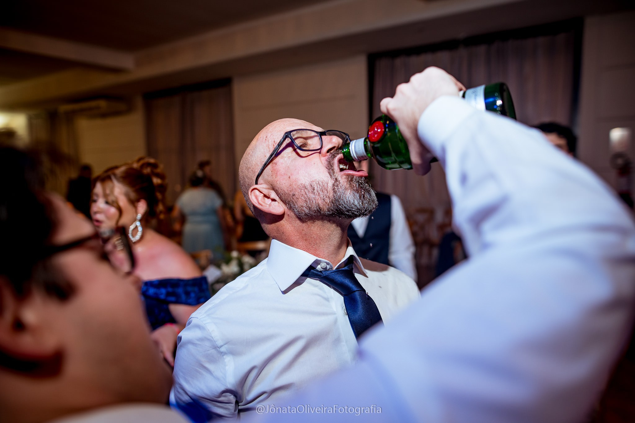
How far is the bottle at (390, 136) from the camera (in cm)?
59.6
